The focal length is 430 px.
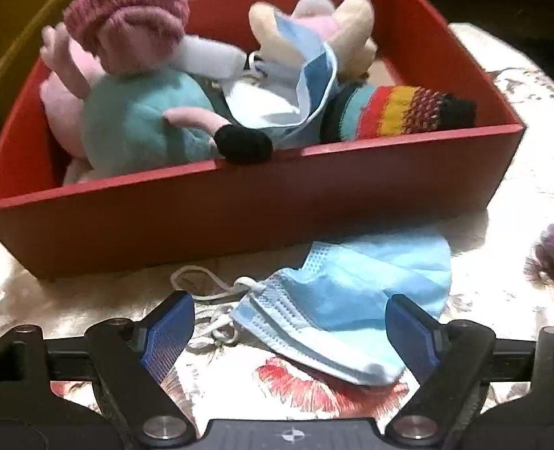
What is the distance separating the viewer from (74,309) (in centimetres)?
21.8

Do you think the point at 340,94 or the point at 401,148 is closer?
the point at 401,148

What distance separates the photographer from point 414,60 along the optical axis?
0.286 metres

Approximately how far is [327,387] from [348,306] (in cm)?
4.0

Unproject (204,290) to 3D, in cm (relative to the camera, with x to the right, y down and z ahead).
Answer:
(-3.9, 3.5, 22.3)

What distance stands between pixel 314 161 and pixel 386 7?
0.198m

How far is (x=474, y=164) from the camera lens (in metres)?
0.198

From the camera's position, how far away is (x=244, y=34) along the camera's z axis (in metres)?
0.299

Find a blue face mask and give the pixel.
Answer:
[345,304]

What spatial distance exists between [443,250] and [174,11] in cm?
18.1

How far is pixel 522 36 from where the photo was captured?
1.596 ft

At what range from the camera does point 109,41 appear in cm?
16.7

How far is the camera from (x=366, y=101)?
0.214 metres

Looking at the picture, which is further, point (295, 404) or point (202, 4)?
point (202, 4)

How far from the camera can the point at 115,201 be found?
184mm

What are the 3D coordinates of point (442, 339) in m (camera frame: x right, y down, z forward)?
(0.041, 0.029, 0.097)

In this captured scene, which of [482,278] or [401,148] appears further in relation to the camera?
[482,278]

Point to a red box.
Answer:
[237, 213]

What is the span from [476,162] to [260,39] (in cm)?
14.6
